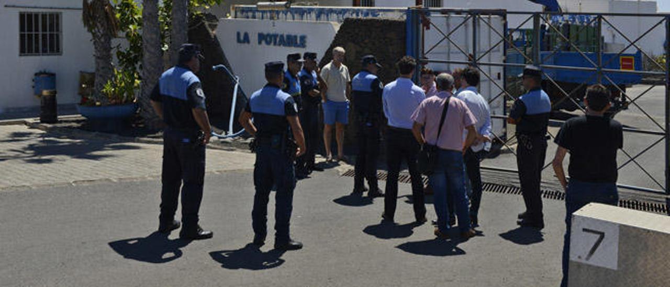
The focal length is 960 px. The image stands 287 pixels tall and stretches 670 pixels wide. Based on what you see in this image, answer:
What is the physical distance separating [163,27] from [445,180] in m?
11.2

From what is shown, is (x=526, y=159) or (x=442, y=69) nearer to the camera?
(x=526, y=159)

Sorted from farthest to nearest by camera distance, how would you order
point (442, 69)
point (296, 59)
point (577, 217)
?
point (442, 69) → point (296, 59) → point (577, 217)

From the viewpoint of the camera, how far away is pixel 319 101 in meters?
13.2

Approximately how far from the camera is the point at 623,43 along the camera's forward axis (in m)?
37.6

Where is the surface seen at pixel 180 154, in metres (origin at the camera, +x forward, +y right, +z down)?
(9.16, -1.47, 0.10)

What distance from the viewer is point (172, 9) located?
17391 millimetres

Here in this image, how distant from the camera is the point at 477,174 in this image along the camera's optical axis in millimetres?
10258

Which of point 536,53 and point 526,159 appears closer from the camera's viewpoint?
point 526,159

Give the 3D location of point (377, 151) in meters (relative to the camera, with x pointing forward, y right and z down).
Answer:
(11.56, 0.51, 0.09)

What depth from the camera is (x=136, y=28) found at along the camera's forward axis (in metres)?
19.3

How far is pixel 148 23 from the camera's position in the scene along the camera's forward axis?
1739 cm

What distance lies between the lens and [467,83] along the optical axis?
32.5 feet

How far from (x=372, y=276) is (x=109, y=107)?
10457 millimetres

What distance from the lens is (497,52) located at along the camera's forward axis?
1625 centimetres

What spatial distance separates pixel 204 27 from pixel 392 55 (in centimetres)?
584

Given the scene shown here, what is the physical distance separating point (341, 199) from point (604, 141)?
4478 millimetres

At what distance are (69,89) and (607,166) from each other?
15.9m

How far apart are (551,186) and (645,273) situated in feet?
20.6

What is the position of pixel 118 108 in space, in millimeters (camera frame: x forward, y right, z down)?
(17438, -3922, -629)

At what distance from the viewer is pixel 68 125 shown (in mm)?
17844

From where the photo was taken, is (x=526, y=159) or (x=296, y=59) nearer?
(x=526, y=159)

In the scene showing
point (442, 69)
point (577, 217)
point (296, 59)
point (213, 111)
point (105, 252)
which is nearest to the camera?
point (577, 217)
